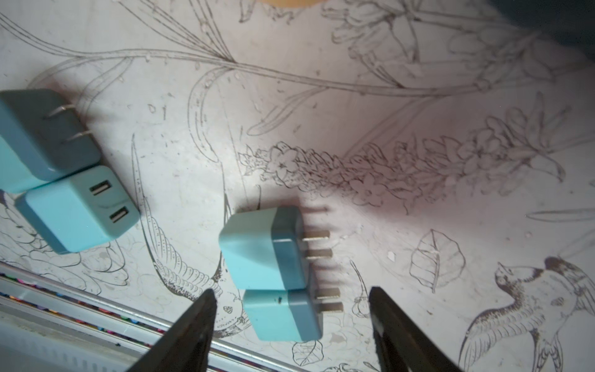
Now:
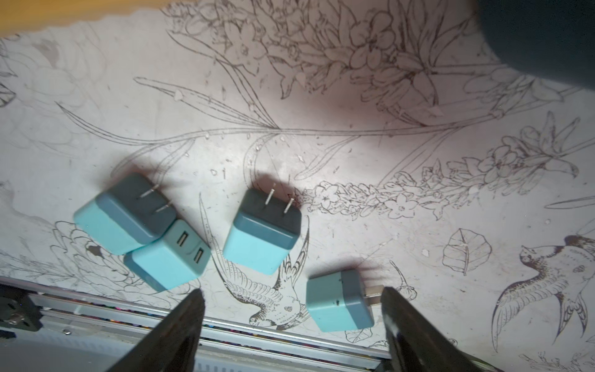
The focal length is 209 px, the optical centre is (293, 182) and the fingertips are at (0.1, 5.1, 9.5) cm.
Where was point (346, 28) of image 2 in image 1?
out of view
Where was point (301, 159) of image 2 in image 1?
[257, 107]
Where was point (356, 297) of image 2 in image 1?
[303, 295]
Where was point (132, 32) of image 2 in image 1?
out of view
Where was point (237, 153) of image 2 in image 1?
[182, 87]
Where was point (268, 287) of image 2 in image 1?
[206, 277]
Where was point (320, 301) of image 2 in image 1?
[259, 296]
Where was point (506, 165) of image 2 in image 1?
[488, 154]
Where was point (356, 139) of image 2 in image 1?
[323, 92]
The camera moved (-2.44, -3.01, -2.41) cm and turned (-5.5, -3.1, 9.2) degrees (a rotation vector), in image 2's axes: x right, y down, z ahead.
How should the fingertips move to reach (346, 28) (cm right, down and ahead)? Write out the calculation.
Match in image 1: out of view, so can't triangulate
Depth by eye ≈ 9.7 cm
Right of the camera ≈ 2.5 cm
Down from the camera ≈ -6.7 cm
From the fingertips = (right, down, depth) - fingertips = (2.5, -6.7, 9.7) - (0.1, 5.1, 9.5) = (2.4, -11.8, 0.2) cm
Between the fingers? no
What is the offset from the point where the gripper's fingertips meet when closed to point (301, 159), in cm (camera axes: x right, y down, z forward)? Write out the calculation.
Match in image 1: (257, 107)
Lens distortion: small
Without the rotation = (257, 107) rotated by (5.5, 3.1, -9.2) degrees = (254, 91)
Parallax in y = 91 - 159 = -68 px
Pixels from centre = 91 - 182 = -91 px
Depth = (focal length * move down - pixels from centre * move ahead) / parallax = (209 * (-3.01) - (-91) * (-2.41)) / (-68) = (-629.09 - 219.31) / (-68) = -848.4 / (-68) = 12.5 cm
Right of the camera = (x - centre x) * depth / focal length = (301 - 293) * 12.5 / 209 = 0.5 cm
Down from the camera = (y - centre y) * depth / focal length = (159 - 182) * 12.5 / 209 = -1.4 cm
From the fingertips = (right, down, depth) - fingertips = (0.5, -1.4, 12.5) - (0.1, 5.1, 9.5) = (0.4, -6.5, 3.0) cm
Between the fingers? no
